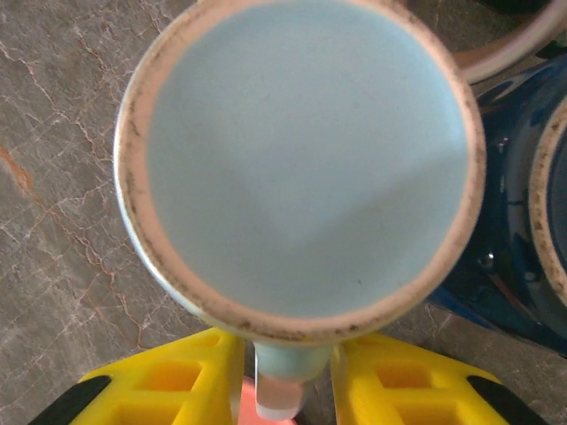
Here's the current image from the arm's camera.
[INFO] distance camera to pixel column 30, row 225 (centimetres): 14.5
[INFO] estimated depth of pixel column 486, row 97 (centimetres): 10.0
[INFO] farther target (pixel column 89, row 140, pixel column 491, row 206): pixel column 89, row 140
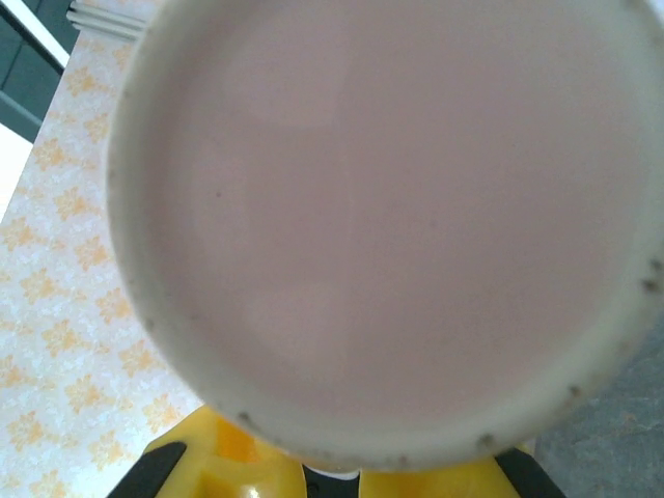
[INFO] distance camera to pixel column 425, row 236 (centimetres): 6.2
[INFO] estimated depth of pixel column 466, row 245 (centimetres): 6.1
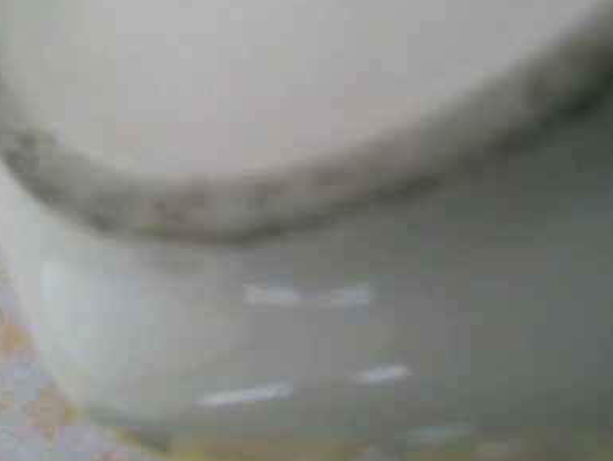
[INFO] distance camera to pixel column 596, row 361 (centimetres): 3.9
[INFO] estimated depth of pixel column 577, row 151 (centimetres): 4.2
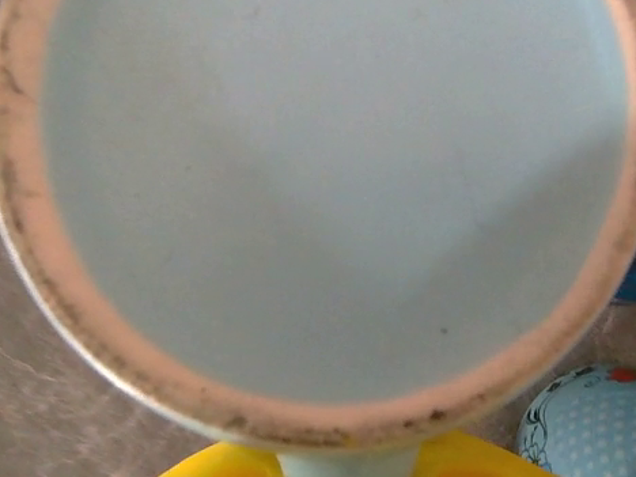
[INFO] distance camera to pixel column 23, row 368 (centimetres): 21.9
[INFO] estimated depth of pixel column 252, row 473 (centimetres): 7.1
